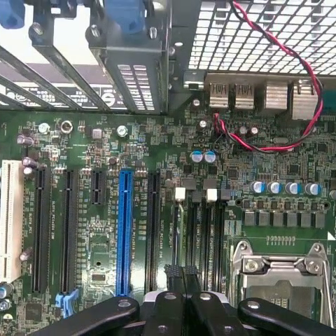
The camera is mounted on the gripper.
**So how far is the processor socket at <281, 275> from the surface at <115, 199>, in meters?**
~0.134 m

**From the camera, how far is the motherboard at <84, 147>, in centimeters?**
Maybe 20.8 cm.

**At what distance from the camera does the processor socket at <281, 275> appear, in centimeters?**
Approximately 19.9 cm.

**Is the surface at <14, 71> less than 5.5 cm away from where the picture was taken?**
no

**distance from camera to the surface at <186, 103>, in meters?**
0.209 m from the camera.

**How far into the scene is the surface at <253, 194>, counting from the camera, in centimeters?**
Looks like 20.8 cm.

